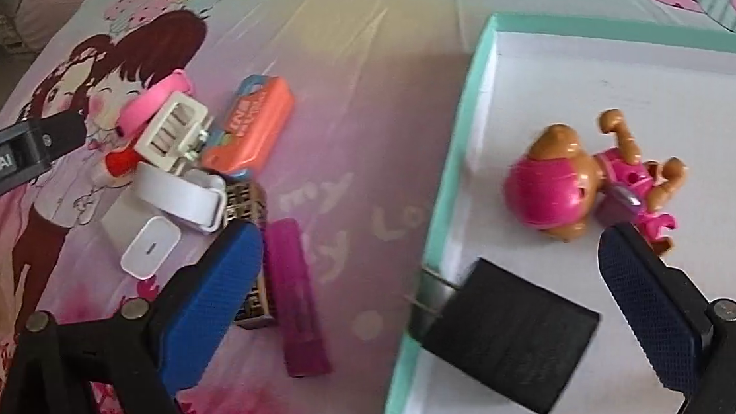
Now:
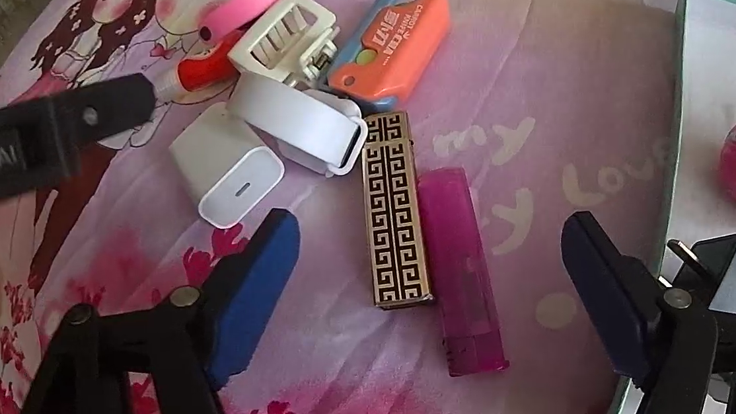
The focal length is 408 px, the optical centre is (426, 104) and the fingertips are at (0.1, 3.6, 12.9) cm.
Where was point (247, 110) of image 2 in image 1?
[143, 192]
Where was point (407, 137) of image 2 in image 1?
[255, 199]
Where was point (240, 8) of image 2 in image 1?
[143, 108]
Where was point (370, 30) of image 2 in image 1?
[230, 117]
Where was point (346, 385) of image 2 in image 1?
[226, 387]
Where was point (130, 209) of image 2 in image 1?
[82, 271]
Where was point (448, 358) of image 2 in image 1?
[287, 364]
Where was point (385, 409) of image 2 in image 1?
[252, 404]
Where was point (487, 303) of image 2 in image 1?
[313, 321]
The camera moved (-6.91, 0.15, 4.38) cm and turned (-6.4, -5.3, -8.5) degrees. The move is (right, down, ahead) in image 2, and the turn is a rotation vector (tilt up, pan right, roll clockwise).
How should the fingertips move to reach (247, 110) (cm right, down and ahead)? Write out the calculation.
Match in image 1: (143, 192)
Lens distortion: too large to triangulate
Depth ≈ 14.3 cm
Right of the camera ≈ -6.8 cm
Down from the camera ≈ 0.2 cm
From the fingertips = (right, down, depth) - fingertips = (-6.8, 0.2, 14.3) - (0.1, 3.6, 12.9) = (-6.9, -3.4, 1.4) cm
Between the fingers? no
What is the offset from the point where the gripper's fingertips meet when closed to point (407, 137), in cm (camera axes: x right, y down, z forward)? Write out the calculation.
Match in image 1: (255, 199)
Lens distortion: too large to triangulate
Depth ≈ 16.4 cm
Right of the camera = (x - centre x) * depth / focal length = (407 - 426) * 16.4 / 408 = -0.8 cm
Down from the camera = (y - centre y) * depth / focal length = (137 - 104) * 16.4 / 408 = 1.3 cm
From the fingertips = (right, down, depth) - fingertips = (-0.8, 1.3, 16.4) - (0.1, 3.6, 12.9) = (-0.9, -2.3, 3.5) cm
Between the fingers? no
